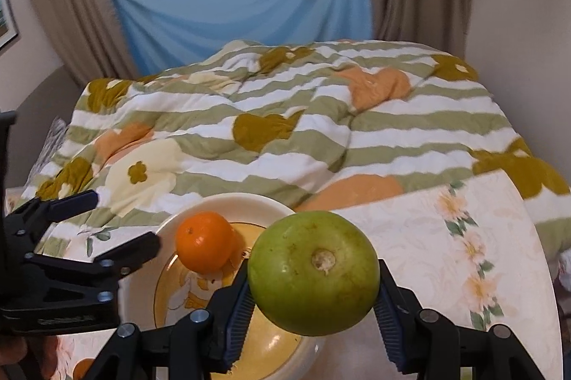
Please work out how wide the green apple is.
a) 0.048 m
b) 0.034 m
a

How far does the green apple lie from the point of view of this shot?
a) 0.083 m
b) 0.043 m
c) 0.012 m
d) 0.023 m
a

